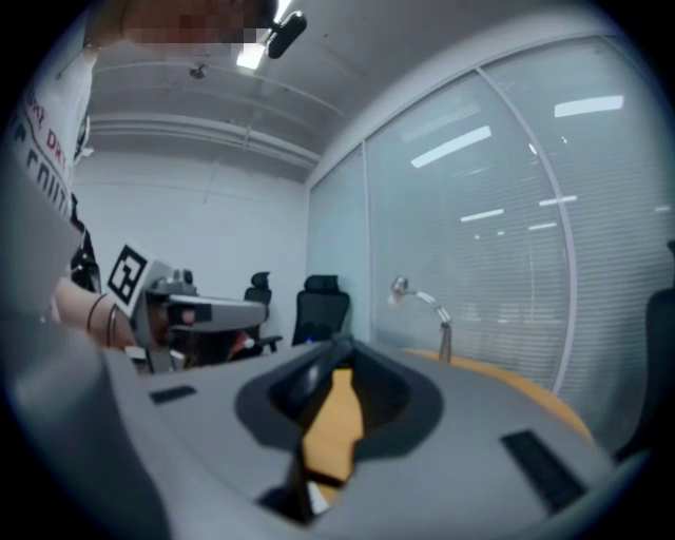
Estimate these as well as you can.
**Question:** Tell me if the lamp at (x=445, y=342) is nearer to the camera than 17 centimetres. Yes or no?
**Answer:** no

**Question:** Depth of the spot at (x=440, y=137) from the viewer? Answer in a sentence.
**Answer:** I'd say 68.8 centimetres.

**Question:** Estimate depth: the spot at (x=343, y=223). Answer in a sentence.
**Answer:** I'd estimate 144.1 centimetres.

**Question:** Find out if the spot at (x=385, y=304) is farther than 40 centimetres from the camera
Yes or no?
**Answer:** yes

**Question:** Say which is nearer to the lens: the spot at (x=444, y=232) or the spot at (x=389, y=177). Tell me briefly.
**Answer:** the spot at (x=444, y=232)

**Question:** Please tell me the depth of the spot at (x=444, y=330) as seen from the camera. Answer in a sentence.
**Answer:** It's about 36.4 centimetres away.

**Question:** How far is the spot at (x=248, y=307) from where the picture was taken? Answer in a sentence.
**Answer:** It's 14.8 centimetres away.

